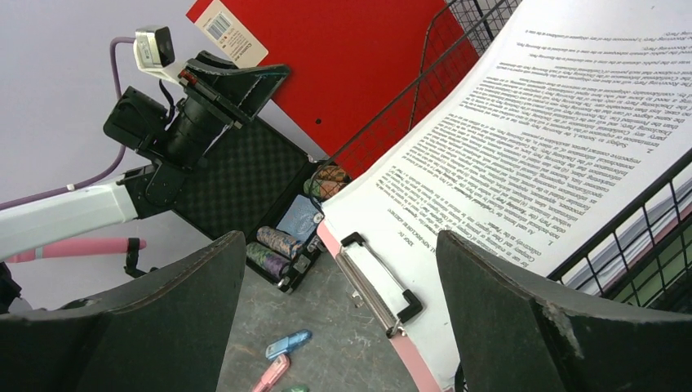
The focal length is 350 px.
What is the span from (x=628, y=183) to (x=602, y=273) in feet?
0.182

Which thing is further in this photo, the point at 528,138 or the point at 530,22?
the point at 530,22

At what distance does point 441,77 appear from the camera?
45.2 cm

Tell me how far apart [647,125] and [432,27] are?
0.940ft

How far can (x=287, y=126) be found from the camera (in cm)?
95.4

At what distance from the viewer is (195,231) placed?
0.858 metres

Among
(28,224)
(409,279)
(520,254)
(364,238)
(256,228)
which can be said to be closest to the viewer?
(520,254)

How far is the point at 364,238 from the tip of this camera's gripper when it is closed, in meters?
0.130

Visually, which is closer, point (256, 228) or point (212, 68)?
point (212, 68)

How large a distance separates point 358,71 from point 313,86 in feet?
0.195

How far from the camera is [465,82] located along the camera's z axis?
0.328 meters

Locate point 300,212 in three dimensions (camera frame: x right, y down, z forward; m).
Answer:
(-0.093, 0.033, 0.762)

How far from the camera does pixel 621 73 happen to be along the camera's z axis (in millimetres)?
229

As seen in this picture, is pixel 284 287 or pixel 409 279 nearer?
pixel 409 279

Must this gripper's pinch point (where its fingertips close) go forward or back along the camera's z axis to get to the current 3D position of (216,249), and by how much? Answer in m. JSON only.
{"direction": "back", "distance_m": 0.032}

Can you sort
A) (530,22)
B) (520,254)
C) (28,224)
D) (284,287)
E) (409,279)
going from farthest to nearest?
(284,287), (28,224), (530,22), (409,279), (520,254)

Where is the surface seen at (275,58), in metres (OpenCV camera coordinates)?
(-0.083, -0.167, 0.424)

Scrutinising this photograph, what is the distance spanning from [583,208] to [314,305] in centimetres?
47.8

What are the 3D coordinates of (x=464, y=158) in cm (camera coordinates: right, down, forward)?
(9.2, -3.0, 27.0)

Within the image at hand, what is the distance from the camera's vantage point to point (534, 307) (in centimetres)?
7.3

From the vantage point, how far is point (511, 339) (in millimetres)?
83

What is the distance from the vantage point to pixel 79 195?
0.445 metres

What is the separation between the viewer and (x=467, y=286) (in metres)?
0.111

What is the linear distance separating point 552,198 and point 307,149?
839 millimetres

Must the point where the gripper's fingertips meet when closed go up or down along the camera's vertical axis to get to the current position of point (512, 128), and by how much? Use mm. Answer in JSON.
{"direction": "up", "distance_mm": 67}

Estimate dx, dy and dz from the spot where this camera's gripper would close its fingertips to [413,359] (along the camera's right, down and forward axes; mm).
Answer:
(39, 71, 41)
